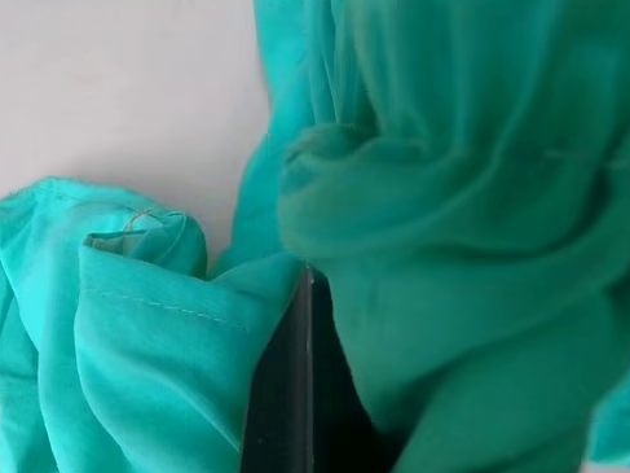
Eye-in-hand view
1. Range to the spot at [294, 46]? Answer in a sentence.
In this image, the depth of the spot at [294, 46] is roughly 16.1 cm.
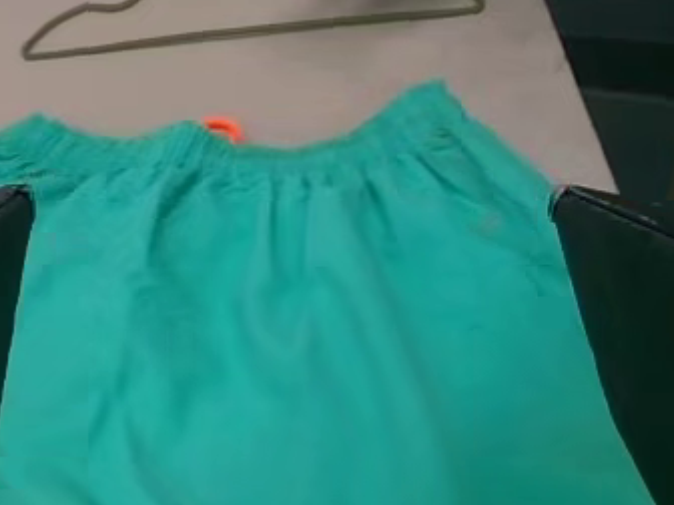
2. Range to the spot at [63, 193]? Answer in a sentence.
In this image, the depth of the spot at [63, 193] is roughly 34.6 cm.
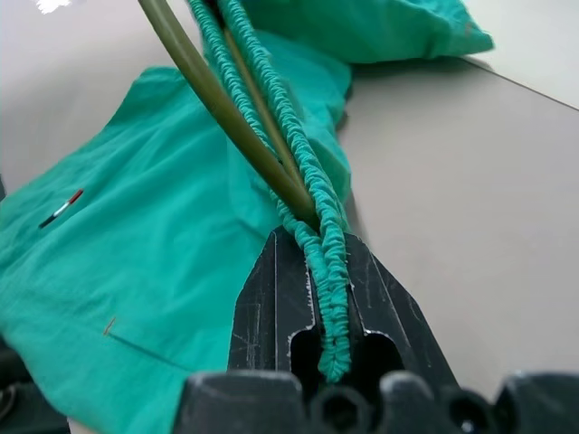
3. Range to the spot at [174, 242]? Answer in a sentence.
In this image, the depth of the spot at [174, 242] is roughly 21.0 cm.
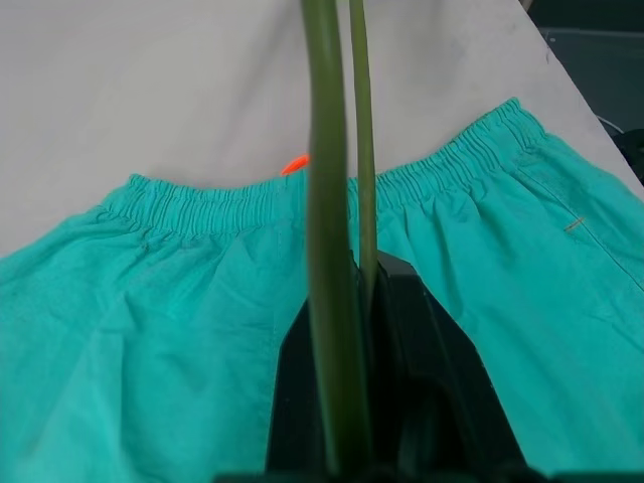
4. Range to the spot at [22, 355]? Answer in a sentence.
In this image, the depth of the spot at [22, 355] is roughly 17.4 cm.
